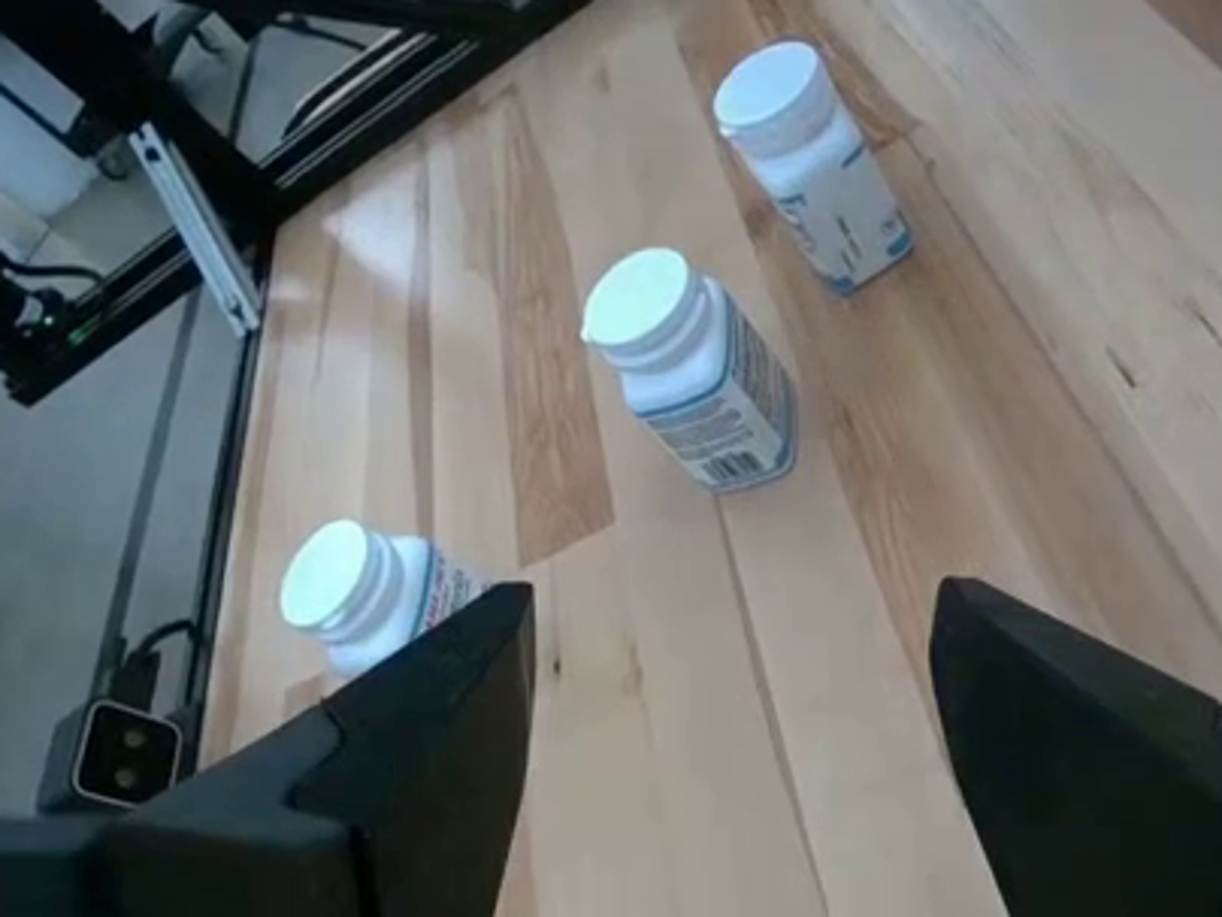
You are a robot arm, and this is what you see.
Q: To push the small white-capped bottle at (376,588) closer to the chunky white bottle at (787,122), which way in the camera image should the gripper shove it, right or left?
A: Right
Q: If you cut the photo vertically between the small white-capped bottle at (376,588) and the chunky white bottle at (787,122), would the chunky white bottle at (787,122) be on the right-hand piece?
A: Yes
